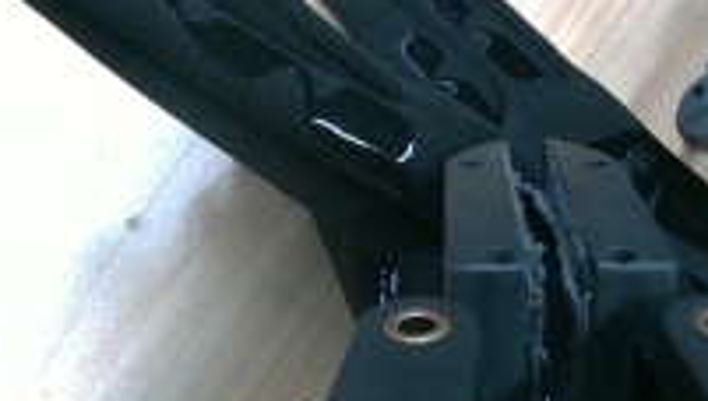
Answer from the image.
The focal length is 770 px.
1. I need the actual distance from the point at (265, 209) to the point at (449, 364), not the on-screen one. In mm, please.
126 mm
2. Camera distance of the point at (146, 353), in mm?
168 mm
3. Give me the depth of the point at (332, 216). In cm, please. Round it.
12 cm
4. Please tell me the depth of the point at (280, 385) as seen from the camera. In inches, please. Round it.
7 in
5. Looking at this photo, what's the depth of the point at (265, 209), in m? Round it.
0.19 m
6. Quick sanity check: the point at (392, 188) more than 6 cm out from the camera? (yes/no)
yes
